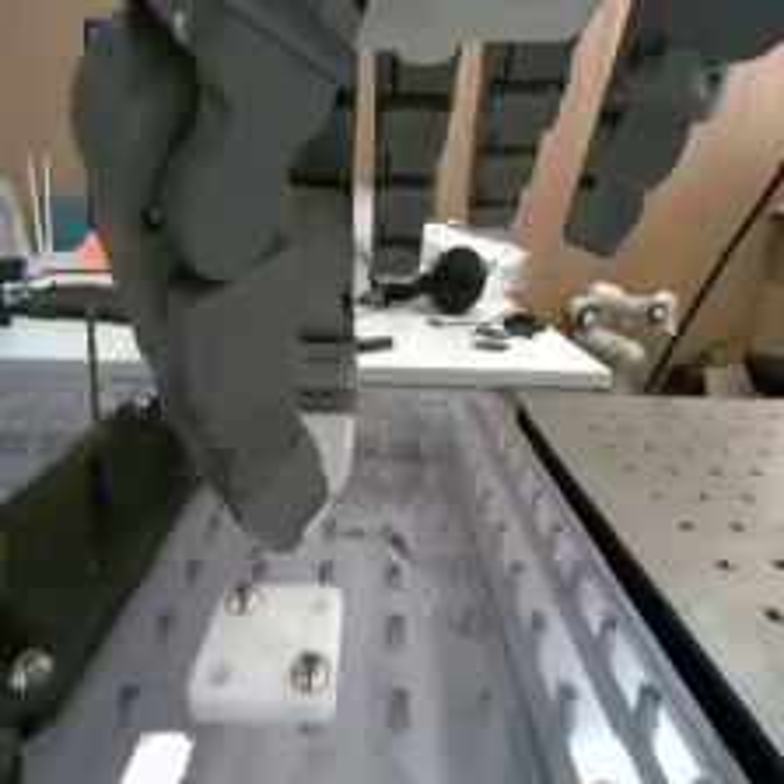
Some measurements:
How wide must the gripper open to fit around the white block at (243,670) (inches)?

1.5 inches

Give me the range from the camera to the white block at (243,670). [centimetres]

12.9 centimetres

